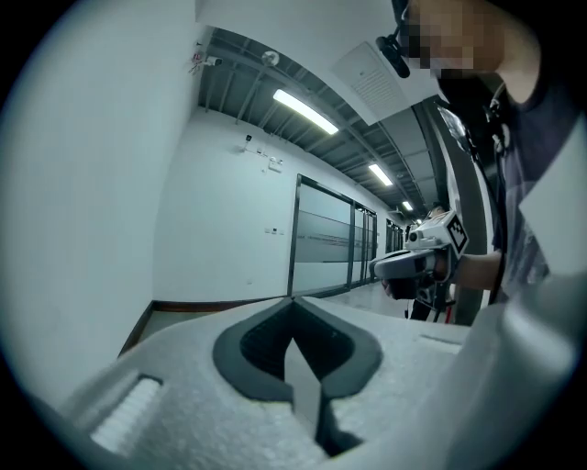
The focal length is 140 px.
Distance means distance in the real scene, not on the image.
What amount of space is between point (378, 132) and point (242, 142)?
2.585 metres

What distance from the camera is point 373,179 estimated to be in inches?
150.11

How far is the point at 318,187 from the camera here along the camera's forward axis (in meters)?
3.120

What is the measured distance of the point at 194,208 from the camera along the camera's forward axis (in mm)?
1737

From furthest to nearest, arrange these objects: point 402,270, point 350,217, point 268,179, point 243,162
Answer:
point 350,217
point 268,179
point 243,162
point 402,270

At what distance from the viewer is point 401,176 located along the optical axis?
322.8cm

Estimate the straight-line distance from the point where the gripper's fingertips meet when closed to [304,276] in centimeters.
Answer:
285.3

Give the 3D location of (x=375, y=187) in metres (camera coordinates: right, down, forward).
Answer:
(2.869, -1.517, 4.282)

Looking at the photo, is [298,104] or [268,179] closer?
[298,104]

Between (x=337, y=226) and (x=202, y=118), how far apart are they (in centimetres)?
367.8

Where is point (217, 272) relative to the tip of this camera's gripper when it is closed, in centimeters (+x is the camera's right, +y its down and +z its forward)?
(-113.1, 55.9, 176.9)

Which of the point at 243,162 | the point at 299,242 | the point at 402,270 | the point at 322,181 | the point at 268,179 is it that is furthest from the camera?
the point at 322,181

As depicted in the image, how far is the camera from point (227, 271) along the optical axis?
6.410 feet

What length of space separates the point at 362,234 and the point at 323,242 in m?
1.861

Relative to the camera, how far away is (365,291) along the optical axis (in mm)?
3567

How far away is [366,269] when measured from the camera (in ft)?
13.962

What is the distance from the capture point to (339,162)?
3.317m

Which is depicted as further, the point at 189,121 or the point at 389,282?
the point at 189,121

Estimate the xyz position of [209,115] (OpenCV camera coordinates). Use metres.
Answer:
(-1.472, -2.054, 1.791)

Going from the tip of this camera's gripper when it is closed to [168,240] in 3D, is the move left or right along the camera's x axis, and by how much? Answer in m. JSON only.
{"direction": "left", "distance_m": 1.711}

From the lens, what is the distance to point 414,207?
15.205ft

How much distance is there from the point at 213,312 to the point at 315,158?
3.750 meters

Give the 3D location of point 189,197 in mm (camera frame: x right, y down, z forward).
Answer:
(-1488, -482, 1692)

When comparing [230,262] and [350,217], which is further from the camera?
[350,217]

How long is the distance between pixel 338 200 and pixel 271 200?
2.010m

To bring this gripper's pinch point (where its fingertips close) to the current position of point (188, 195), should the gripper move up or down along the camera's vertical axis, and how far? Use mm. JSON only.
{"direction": "up", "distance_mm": 576}

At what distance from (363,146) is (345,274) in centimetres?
324.0
